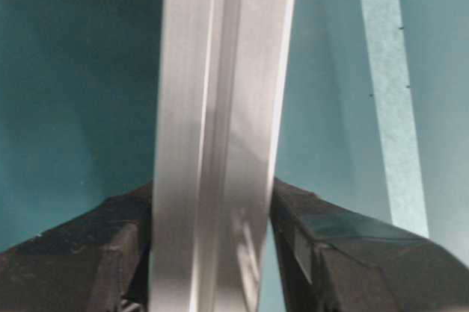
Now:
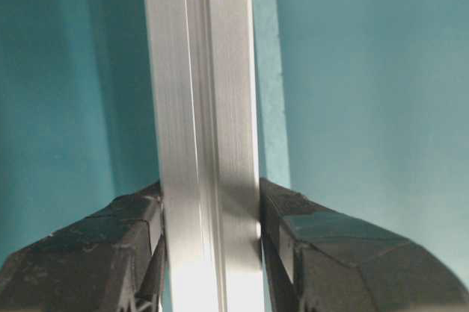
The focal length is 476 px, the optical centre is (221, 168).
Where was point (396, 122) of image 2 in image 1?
out of view
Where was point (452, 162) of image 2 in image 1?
out of view
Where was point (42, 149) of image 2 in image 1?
[53, 178]
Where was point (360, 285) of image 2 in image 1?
on the gripper
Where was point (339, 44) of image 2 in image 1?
out of view
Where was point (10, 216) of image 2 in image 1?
hidden
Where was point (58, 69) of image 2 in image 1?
[62, 59]
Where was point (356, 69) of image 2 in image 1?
out of view
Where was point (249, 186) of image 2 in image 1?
moved
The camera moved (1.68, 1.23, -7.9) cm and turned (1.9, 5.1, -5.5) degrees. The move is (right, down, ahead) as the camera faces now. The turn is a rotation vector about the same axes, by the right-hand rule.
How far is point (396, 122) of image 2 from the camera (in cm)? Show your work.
Same point in image 1: out of view, so can't triangulate
Depth ≈ 23.4 cm
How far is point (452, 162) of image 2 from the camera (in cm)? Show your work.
Same point in image 1: out of view, so can't triangulate
Depth ≈ 23.6 cm
